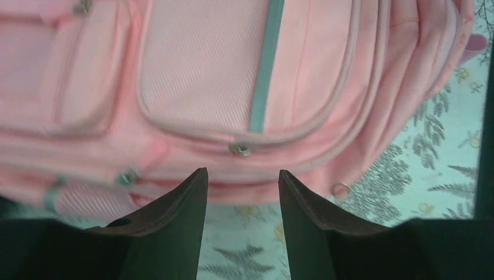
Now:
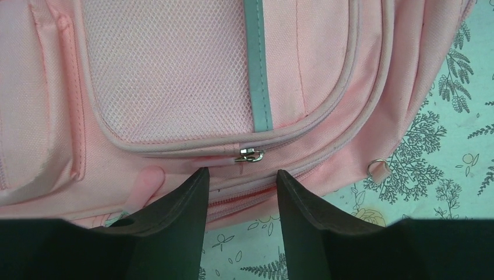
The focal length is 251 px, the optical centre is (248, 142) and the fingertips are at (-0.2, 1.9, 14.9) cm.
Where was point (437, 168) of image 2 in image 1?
[396, 209]
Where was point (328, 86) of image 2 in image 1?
[313, 110]
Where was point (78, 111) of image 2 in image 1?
[126, 83]
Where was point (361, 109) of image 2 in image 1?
[339, 140]
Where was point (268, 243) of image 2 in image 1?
[241, 233]
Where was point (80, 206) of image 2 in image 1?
[102, 155]
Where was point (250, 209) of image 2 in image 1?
[232, 197]
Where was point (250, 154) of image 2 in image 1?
[241, 147]
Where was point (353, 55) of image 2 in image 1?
[339, 92]
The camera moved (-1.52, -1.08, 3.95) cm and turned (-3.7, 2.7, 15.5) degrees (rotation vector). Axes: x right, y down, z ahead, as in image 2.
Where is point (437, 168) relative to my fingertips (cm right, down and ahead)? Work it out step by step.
In image 1: (396, 209)
Lens distortion: small
With the camera's turn undone = (396, 209) rotated by (3.7, -2.7, -15.5) degrees = (389, 152)
Disparity in x = 389 - 437 = -48 px
Pixels from centre = 389 - 248 = 141 px
Depth = (focal length * move right - pixels from centre * move ahead) / disparity = (251 * (-1.52) - 141 * 3.95) / (-48) = (-381.52 - 556.95) / (-48) = -938.47 / (-48) = 19.6 cm
Right of the camera: about 14.9 cm
Down from the camera: about 2.1 cm
Offset = (right, down, depth) - fingertips = (14.9, 2.1, 19.6) - (-0.2, 1.9, 14.9) = (15.1, 0.2, 4.7) cm
Between the fingers? no
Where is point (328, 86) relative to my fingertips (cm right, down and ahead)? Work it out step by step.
In image 1: (313, 110)
Lens distortion: small
With the camera's turn undone = (313, 110) rotated by (3.7, -2.7, -15.5) degrees = (288, 79)
Disparity in x = 288 - 328 = -40 px
Pixels from centre = 288 - 248 = 40 px
Depth = (focal length * move right - pixels from centre * move ahead) / disparity = (251 * (-1.52) - 40 * 3.95) / (-40) = (-381.52 - 158) / (-40) = -539.52 / (-40) = 13.5 cm
Right of the camera = (x - centre x) * depth / focal length = (328 - 248) * 13.5 / 251 = 4.3 cm
Down from the camera = (y - centre y) * depth / focal length = (86 - 142) * 13.5 / 251 = -3.0 cm
Offset = (right, down, depth) - fingertips = (4.3, -3.0, 13.5) - (-0.2, 1.9, 14.9) = (4.5, -4.9, -1.4) cm
Between the fingers? no
